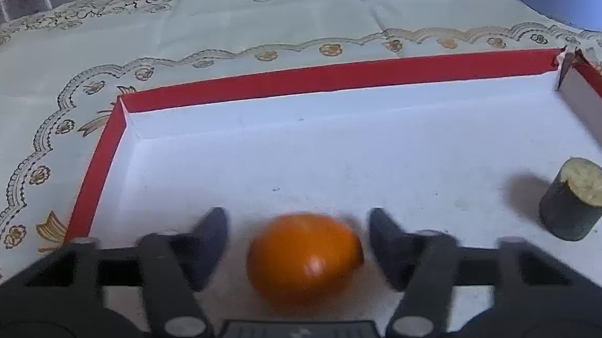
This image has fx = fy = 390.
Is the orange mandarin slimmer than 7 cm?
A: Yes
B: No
A: Yes

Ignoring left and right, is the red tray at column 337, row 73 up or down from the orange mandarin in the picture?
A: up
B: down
A: up

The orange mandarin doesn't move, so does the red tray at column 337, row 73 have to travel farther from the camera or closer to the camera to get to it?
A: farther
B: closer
B: closer

